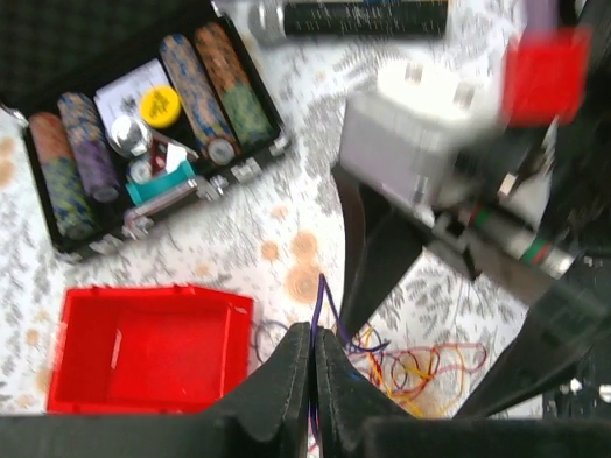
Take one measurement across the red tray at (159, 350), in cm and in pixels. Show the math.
True size ≈ 18.1 cm
Opposite edges: (57, 349), (247, 349)
Size in the image = 247 - 57 = 190 px
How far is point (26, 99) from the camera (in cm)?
56.1
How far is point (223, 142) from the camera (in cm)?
50.3
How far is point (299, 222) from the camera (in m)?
0.502
